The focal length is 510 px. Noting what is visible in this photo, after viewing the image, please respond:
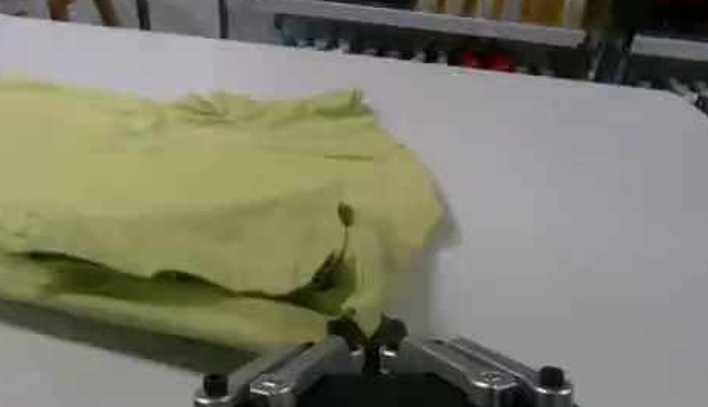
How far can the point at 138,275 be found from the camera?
26.2 cm

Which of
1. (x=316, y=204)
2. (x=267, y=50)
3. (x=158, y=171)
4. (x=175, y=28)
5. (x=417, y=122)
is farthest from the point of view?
(x=175, y=28)

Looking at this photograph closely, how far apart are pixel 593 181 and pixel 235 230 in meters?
0.296

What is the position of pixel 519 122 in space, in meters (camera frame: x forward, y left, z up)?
(0.520, -0.167, 0.082)

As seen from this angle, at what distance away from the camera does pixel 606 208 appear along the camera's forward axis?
381 millimetres

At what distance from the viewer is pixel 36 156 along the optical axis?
0.388m

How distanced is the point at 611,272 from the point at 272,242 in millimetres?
208

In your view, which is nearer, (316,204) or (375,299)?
(375,299)

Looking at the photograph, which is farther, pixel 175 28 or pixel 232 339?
pixel 175 28

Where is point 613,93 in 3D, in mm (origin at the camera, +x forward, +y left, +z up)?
(627, -318, 135)

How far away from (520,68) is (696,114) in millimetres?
921

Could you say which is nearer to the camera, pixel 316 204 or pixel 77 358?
pixel 77 358

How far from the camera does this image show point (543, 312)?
277 millimetres

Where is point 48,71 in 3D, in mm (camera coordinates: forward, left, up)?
(553, 331, 142)

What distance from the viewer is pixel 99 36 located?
27.10 inches

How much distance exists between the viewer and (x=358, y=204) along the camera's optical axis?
0.351 meters

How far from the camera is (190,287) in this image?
0.873 feet

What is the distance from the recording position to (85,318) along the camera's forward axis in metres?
0.250

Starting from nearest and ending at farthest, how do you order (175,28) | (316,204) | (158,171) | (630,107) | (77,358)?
(77,358), (316,204), (158,171), (630,107), (175,28)

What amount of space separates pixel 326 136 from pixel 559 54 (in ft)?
4.017

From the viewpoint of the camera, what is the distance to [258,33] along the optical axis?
5.034ft

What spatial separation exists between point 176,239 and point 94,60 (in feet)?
1.359

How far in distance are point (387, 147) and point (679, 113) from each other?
14.94 inches
